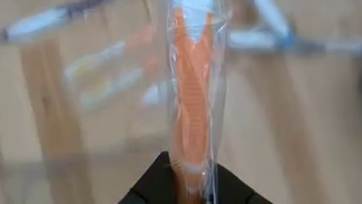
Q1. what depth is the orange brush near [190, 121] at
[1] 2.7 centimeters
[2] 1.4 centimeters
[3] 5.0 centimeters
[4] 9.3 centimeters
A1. [4]

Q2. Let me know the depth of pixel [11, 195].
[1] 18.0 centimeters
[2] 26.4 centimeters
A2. [2]

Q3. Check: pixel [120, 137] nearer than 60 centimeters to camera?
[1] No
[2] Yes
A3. [2]

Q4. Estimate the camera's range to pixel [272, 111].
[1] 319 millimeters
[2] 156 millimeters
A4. [1]

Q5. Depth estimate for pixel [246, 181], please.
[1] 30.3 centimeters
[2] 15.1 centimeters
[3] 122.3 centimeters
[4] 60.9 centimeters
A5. [1]

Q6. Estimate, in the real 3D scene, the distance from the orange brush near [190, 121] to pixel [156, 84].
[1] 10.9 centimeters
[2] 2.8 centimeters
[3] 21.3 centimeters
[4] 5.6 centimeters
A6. [3]

